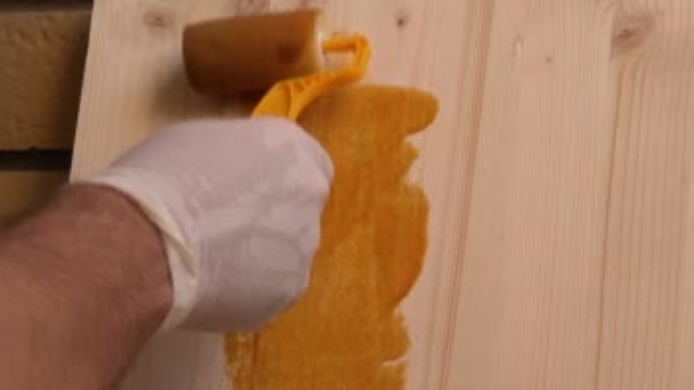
The depth at the white protective glove @ (229, 215) is 842 millimeters.
From the lens, the yellow roller frame @ (321, 80) is about 919 millimeters away.
Looking through the camera, point (653, 387) is about 861 millimeters away.
By my estimate, point (549, 315) is 883 millimeters from the camera.
The depth of point (116, 279) is 781 millimeters.
The distance between the camera and point (269, 379) comes out to 900 millimeters.
The yellow roller frame @ (321, 80) and the white protective glove @ (229, 215) sit about 111 millimeters from each other.
